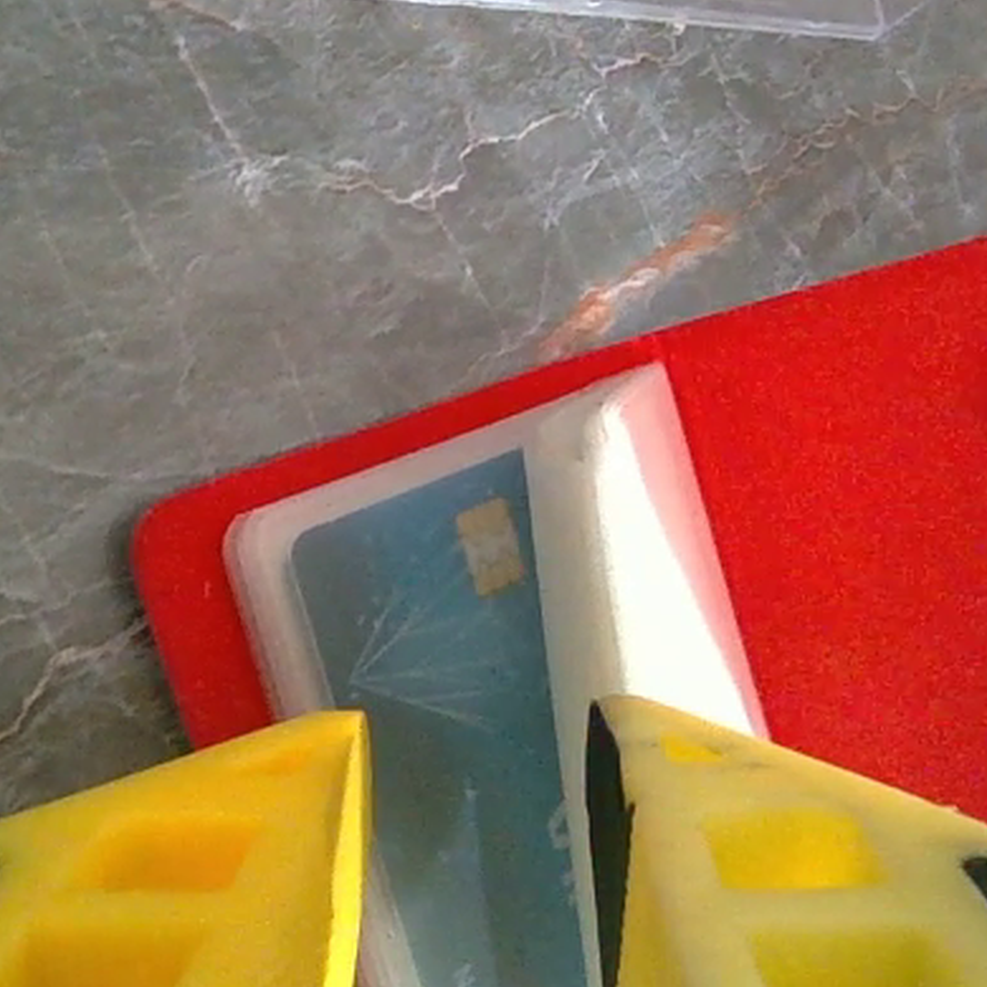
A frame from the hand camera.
The sideways direction that takes the gripper toward the red cover at column 935, row 509 is right.
As the camera sees it, getting the blue credit card at column 441, row 661 to the red cover at column 935, row 509 takes a move of 2.6 inches right, 0.5 inches up and 1.0 inches forward.
